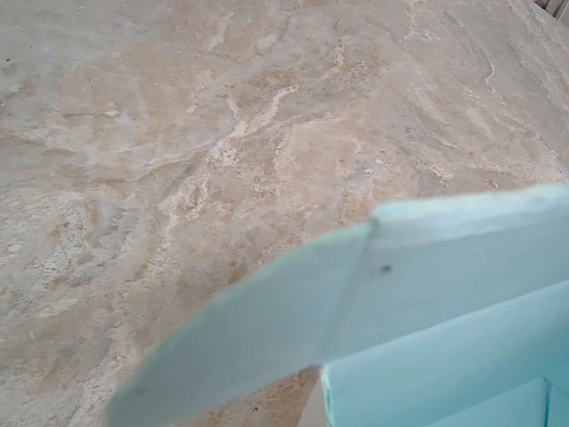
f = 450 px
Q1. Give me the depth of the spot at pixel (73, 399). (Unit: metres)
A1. 0.200

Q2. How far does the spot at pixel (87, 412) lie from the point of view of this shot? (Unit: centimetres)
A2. 19.6

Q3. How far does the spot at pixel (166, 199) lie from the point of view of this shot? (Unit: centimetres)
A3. 29.0

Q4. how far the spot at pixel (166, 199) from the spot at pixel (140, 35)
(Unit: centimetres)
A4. 19.1

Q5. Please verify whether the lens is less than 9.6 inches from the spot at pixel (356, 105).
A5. no

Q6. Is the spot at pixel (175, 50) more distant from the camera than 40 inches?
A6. no

